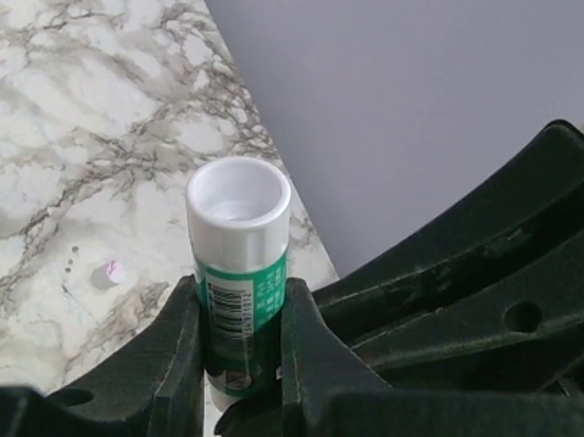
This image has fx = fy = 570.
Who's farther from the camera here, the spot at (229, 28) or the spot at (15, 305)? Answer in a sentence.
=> Out of the spot at (229, 28) and the spot at (15, 305), the one further from the camera is the spot at (229, 28).
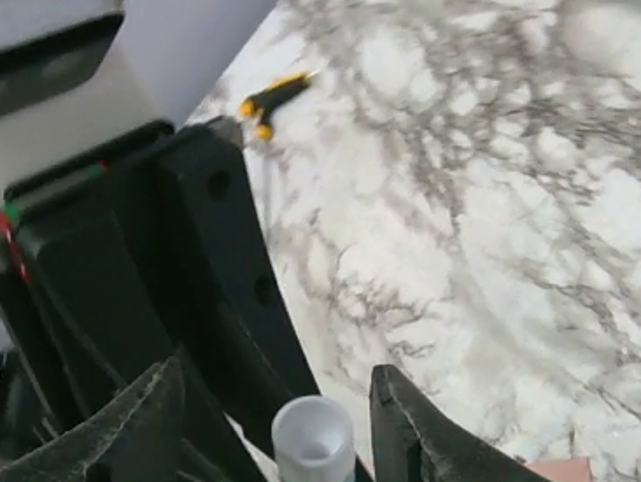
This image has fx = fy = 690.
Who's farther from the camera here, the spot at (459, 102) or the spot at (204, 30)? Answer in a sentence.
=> Out of the spot at (459, 102) and the spot at (204, 30), the one further from the camera is the spot at (204, 30).
